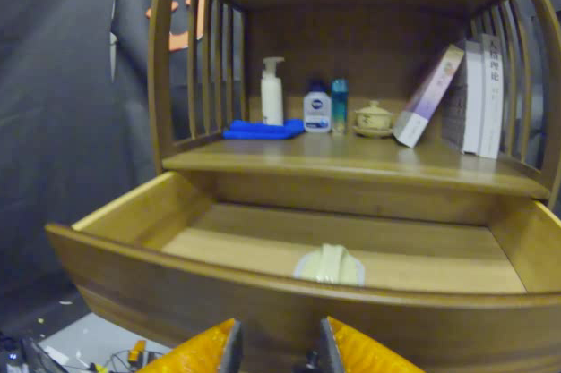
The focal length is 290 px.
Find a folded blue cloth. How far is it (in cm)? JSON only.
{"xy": [263, 129], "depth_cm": 53.4}
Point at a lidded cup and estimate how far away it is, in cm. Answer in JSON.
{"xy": [373, 119], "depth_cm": 53.1}
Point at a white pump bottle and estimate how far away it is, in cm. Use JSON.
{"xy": [271, 91], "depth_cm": 56.0}
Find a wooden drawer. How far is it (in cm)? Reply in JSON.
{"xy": [334, 307], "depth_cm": 13.6}
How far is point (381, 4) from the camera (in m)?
0.442
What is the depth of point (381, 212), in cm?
44.4
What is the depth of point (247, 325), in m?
0.165
